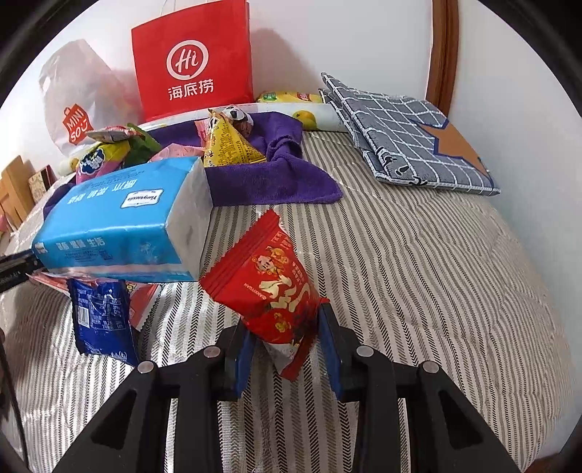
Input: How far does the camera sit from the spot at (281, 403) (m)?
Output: 0.092 m
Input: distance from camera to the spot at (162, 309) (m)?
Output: 0.125 m
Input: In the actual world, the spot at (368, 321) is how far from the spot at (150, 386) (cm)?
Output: 11.6 cm
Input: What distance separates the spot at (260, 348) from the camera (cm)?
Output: 11.2 cm
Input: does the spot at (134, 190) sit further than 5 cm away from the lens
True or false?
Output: true
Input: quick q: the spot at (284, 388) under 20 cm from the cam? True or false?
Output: true
